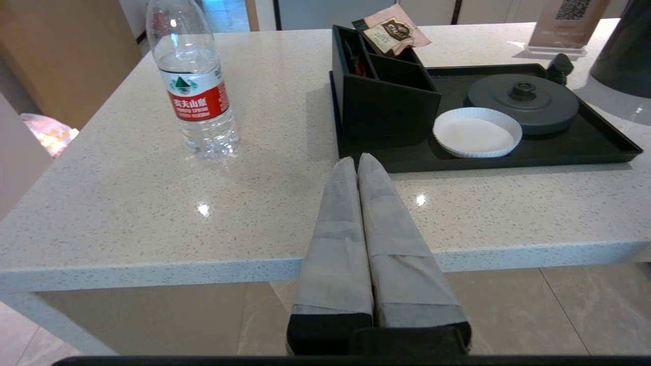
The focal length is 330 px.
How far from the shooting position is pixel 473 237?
316 millimetres

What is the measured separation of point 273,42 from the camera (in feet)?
2.232

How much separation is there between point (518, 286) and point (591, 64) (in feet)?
3.012

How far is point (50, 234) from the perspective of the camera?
1.098ft

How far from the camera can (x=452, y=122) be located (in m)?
0.439

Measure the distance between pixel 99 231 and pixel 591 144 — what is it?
583mm

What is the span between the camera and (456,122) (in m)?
0.439

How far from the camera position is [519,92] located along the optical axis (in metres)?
0.456

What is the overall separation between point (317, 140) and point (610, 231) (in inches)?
12.94

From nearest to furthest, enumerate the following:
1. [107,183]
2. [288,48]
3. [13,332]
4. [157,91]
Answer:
[107,183] → [157,91] → [288,48] → [13,332]

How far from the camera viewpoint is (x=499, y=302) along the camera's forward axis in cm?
119.7

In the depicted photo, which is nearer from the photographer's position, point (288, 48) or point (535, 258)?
point (535, 258)

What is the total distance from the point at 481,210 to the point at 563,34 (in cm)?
49.5

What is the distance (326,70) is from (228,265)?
39.8 centimetres

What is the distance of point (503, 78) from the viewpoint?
0.504m

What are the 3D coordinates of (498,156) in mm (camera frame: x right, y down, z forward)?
(197, -34, 385)

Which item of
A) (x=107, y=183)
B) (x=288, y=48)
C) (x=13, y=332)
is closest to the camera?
(x=107, y=183)

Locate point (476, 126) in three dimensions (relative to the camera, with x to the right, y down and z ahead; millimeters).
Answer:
(193, -76, 431)

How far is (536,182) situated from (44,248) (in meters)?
0.521

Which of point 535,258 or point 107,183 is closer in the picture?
point 535,258

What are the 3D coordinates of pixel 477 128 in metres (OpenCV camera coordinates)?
(0.193, -0.074, 0.430)

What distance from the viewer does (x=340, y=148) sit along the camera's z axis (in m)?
0.400

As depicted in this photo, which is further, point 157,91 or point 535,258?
point 157,91
